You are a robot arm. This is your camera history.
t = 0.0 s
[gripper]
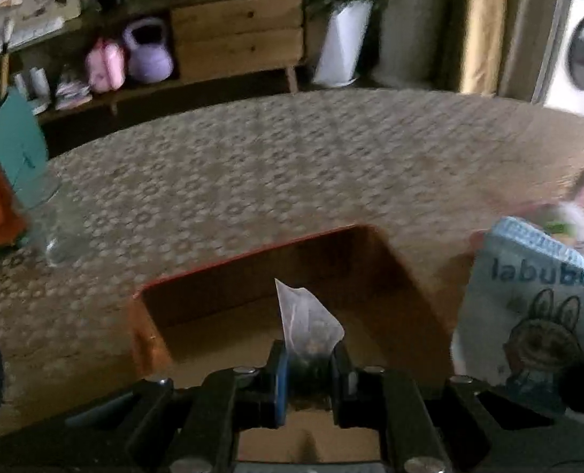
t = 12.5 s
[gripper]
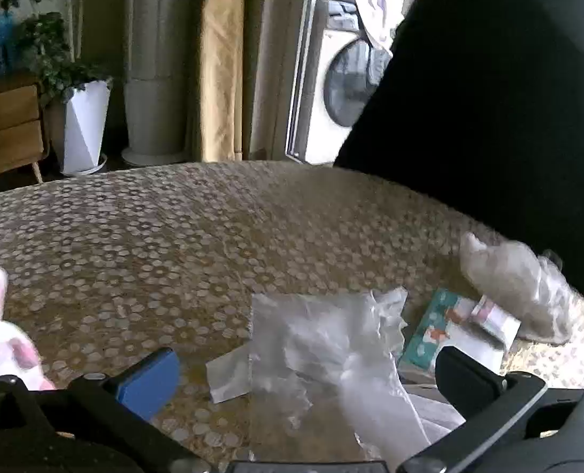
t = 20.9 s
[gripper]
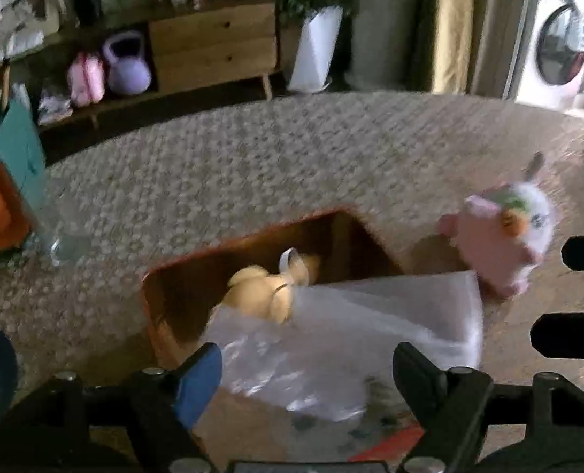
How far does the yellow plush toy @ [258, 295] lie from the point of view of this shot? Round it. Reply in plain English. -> That's 11 inches.
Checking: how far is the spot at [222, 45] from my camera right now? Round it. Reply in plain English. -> Depth: 57 inches.
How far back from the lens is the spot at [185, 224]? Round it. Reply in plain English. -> The camera is 17 inches from the spot at [185, 224].
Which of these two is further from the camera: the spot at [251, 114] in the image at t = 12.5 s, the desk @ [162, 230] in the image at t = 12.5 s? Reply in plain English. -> That's the spot at [251, 114] in the image at t = 12.5 s.
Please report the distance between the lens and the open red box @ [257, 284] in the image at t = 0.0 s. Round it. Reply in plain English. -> About 12 inches.
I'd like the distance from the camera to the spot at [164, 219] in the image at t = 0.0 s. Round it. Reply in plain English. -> 16 inches.
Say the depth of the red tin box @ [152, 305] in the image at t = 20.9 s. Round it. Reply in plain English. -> The red tin box @ [152, 305] in the image at t = 20.9 s sits about 11 inches away.
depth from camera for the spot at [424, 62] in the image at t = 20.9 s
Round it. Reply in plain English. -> I'd say 62 inches.
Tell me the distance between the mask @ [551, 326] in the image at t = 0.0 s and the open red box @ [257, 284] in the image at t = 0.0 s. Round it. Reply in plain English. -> I get 8 inches.
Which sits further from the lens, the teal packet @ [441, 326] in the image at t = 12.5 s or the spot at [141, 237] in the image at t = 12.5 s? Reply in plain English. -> The farther one is the spot at [141, 237] in the image at t = 12.5 s.
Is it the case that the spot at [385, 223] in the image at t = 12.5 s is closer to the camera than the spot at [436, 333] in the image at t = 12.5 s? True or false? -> False
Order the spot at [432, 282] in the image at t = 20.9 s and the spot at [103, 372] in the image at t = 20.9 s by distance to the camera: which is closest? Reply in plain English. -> The spot at [432, 282] in the image at t = 20.9 s is nearer the lens.
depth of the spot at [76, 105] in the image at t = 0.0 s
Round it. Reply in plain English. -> Looks like 54 inches.
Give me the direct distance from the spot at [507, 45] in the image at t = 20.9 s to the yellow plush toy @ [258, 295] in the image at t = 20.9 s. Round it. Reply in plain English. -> The distance is about 68 inches.
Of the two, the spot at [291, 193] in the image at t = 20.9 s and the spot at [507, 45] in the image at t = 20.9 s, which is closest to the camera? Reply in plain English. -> I'd say the spot at [291, 193] in the image at t = 20.9 s.
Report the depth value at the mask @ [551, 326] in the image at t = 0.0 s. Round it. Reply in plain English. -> Somewhere near 5 inches.
